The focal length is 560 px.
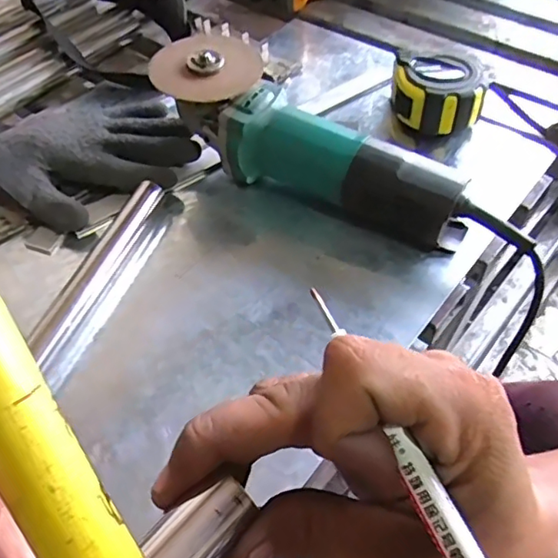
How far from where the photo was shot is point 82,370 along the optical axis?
38.6cm

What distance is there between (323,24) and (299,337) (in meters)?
0.432

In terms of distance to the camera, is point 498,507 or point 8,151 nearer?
point 498,507

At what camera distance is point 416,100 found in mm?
507

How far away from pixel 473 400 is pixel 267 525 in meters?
0.079

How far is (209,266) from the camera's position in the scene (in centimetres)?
44.3

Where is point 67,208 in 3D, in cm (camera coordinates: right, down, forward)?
(-17.0, -5.6, 46.0)

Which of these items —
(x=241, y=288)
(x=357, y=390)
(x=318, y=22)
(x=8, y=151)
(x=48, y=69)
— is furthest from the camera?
(x=318, y=22)

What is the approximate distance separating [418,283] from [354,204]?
81mm

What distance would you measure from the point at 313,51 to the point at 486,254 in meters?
0.332

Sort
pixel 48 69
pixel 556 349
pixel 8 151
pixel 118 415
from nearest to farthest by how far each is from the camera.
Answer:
pixel 118 415 → pixel 8 151 → pixel 48 69 → pixel 556 349

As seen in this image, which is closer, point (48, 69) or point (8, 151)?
point (8, 151)

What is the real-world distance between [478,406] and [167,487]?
4.09 inches

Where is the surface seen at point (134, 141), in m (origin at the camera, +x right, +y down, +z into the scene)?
(-0.127, -0.120, 0.505)

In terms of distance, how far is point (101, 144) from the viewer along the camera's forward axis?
50.0 centimetres

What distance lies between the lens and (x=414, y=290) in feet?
1.373

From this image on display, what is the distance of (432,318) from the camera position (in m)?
0.403

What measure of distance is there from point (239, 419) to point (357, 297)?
0.834 ft

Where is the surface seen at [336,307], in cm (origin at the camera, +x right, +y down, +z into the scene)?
(4.3, 2.2, 41.8)

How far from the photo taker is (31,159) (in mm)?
481

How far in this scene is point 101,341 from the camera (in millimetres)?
400

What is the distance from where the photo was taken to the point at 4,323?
5.54 inches

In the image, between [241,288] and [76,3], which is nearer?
[241,288]
